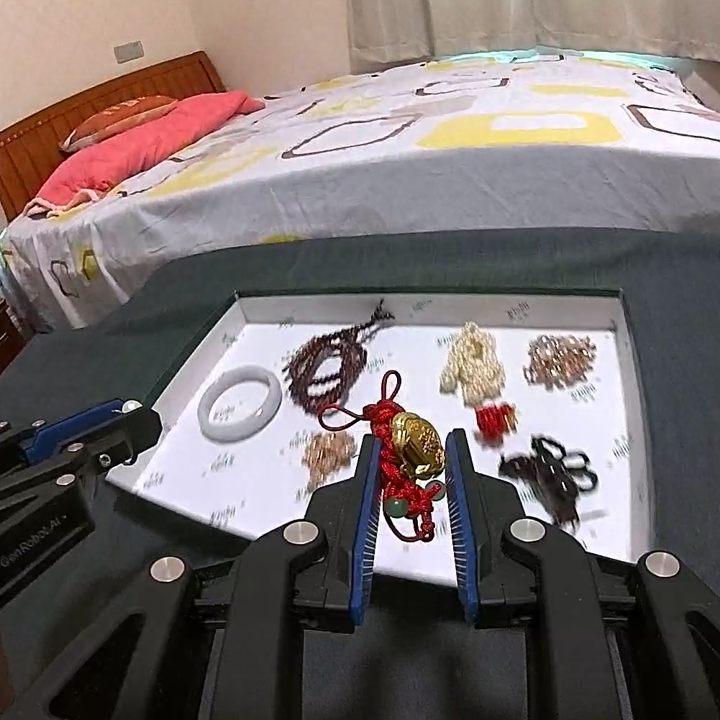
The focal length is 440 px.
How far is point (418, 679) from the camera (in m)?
0.15
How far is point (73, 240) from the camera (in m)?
0.76
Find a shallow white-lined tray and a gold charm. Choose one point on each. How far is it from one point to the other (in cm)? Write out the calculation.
Shallow white-lined tray: pixel (247, 487), depth ≈ 25.1 cm
Gold charm: pixel (418, 445), depth ≈ 12.1 cm
Difference in the image plane ≈ 12.3 cm
Depth difference = 25.1 - 12.1 = 13.0 cm
Total distance = √(difference in the image plane² + depth difference²) = √(12.3² + 13.0²) = 17.9 cm
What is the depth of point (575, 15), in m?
1.26
